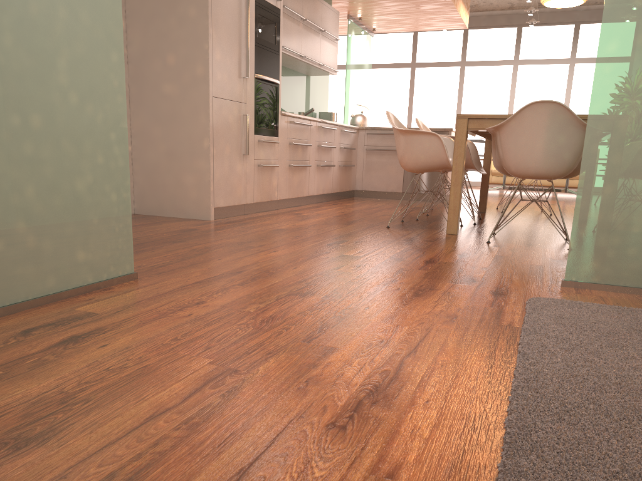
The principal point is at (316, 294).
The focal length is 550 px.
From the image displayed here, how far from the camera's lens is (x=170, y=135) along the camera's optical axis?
4195mm

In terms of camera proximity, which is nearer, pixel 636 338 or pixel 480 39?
pixel 636 338

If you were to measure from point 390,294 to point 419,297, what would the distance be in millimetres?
108

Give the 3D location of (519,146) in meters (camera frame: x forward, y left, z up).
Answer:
(3.37, -1.23, 0.90)

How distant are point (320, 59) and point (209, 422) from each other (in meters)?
6.30

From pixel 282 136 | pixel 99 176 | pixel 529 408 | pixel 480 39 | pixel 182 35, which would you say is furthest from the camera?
pixel 480 39

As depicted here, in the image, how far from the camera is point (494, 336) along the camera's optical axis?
5.38ft

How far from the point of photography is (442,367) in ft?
4.50

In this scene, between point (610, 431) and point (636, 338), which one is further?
point (636, 338)

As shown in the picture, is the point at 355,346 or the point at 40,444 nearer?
the point at 40,444

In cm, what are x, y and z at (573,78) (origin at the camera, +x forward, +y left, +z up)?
(1056, -490, 412)

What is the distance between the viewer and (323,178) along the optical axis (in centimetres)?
624

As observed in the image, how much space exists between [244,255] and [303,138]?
3134 mm

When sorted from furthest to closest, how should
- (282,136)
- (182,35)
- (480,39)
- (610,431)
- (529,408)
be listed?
(480,39) > (282,136) > (182,35) > (529,408) > (610,431)

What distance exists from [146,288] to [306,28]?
502cm

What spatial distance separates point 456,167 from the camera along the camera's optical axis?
3.79 m

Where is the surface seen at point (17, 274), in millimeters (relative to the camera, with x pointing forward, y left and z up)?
(1700, 921, 60)

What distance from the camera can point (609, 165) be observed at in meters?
2.19

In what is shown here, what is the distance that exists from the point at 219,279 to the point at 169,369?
3.25 ft

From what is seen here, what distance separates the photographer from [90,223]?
1.95m

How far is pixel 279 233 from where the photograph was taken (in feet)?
12.0

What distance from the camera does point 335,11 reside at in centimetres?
682

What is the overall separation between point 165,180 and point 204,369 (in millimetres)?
3303
